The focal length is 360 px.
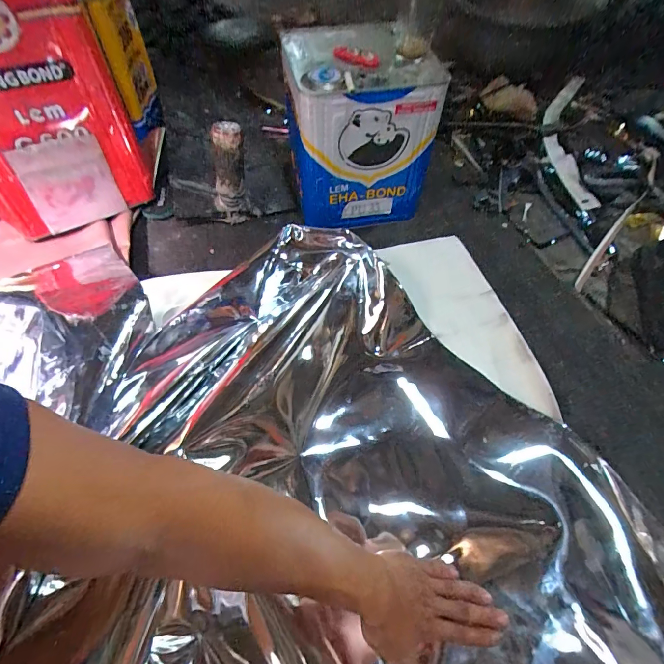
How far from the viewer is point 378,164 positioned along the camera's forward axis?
61.8cm

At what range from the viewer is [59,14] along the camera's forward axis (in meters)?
0.480

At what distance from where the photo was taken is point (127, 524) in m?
0.196

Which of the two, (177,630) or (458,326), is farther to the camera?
(458,326)

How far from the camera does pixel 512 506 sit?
46.5cm

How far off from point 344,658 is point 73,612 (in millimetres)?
276

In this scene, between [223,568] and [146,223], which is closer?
[223,568]

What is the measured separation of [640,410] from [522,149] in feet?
2.131

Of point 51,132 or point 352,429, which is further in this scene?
point 51,132

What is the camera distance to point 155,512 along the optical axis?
207 millimetres

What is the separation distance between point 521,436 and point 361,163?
1.621ft

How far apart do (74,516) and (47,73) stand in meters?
0.660

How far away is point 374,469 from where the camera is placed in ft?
1.621

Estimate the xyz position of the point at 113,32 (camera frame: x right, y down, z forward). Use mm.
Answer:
(-456, -624, 748)

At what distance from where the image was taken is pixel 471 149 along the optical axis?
867 millimetres

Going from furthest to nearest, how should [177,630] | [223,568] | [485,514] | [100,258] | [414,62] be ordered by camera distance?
[100,258] → [414,62] → [485,514] → [177,630] → [223,568]

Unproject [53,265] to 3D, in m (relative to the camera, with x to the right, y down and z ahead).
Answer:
(-0.475, -0.113, 0.613)

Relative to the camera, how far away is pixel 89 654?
32.0cm

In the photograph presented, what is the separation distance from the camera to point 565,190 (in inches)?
31.24

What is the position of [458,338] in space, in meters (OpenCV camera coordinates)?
(0.213, 0.010, 0.601)

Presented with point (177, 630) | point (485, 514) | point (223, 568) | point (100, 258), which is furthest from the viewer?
point (100, 258)

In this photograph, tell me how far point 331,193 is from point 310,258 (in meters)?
0.146

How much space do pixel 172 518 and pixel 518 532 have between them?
430 mm
